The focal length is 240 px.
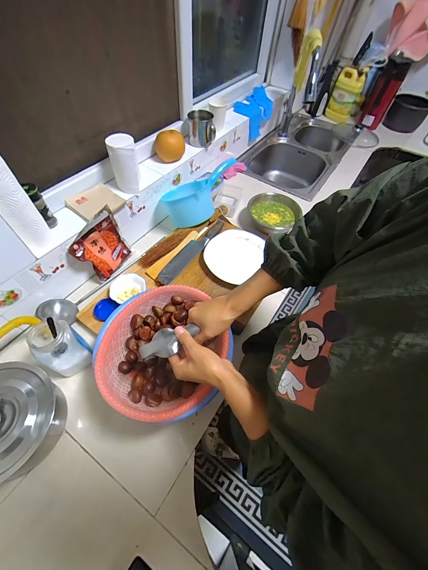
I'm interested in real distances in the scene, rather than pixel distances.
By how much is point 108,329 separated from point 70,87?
0.562 metres

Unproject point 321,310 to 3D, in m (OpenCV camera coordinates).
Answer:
(0.132, 0.032, 0.295)

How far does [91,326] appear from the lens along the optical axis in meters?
0.618

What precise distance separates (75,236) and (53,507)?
1.887 feet

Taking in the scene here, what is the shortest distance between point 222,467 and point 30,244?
1.170 metres

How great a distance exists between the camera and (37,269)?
22.39 inches

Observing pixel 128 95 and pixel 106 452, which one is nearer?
pixel 106 452

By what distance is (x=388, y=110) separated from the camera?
117.0 cm

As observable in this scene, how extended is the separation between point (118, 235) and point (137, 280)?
6.48 inches

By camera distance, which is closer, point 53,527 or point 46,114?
point 53,527

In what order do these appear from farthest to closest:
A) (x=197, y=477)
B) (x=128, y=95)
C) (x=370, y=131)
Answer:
(x=370, y=131), (x=197, y=477), (x=128, y=95)

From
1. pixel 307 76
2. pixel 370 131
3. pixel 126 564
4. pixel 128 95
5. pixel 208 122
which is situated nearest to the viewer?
pixel 126 564

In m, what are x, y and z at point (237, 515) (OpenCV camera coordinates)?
(0.097, 0.966, 1.000)

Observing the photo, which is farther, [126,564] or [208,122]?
[208,122]

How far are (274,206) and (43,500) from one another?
1003 millimetres

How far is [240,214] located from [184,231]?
0.270 meters

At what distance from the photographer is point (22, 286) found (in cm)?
55.9

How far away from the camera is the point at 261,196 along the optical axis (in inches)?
34.94

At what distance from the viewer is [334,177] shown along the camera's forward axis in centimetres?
106.4

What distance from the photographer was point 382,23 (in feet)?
3.701

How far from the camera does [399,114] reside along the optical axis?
1187 mm

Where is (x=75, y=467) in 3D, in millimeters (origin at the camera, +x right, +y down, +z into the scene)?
(-284, 376, 491)

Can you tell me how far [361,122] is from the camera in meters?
1.249
